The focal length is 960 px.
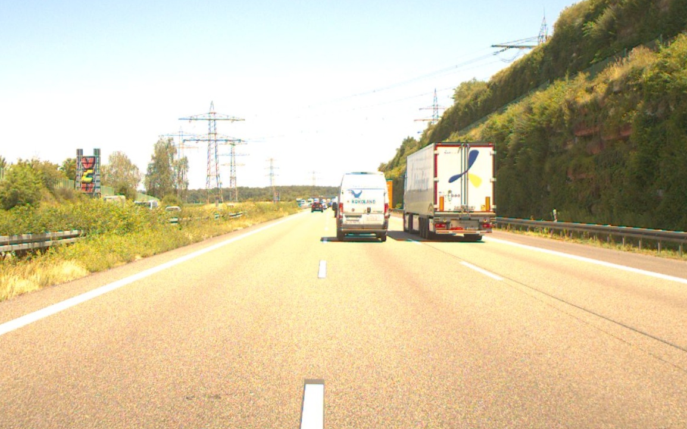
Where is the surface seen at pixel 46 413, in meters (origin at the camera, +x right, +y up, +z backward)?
(-2.13, -1.36, -6.90)

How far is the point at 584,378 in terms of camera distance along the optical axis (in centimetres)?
845

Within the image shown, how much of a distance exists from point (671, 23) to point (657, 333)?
50.0m

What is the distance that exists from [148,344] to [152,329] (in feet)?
3.76

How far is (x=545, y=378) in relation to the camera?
8.47 m

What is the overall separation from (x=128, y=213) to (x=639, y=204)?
2384 centimetres

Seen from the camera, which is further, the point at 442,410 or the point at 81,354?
the point at 81,354

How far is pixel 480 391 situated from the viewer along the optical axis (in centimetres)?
784

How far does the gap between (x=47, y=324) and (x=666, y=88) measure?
119ft

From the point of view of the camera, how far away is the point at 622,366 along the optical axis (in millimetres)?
9169

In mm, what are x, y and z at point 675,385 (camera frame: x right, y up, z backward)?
(2832, -1390, -8247)

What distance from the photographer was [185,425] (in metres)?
6.55

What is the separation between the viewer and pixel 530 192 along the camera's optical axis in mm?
67141

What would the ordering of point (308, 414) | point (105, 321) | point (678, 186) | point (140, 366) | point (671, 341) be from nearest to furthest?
point (308, 414) < point (140, 366) < point (671, 341) < point (105, 321) < point (678, 186)

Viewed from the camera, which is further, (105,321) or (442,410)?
(105,321)

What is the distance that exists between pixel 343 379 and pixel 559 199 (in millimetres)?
51699

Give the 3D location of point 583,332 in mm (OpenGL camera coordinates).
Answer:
(2859, -1345, -11529)

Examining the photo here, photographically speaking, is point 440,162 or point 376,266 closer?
point 376,266

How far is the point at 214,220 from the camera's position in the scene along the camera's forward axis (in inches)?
2097

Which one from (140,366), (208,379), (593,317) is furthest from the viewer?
(593,317)

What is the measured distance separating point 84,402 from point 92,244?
58.8 feet

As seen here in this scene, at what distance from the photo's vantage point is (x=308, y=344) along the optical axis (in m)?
10.4

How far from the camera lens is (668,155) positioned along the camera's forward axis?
40.1 m
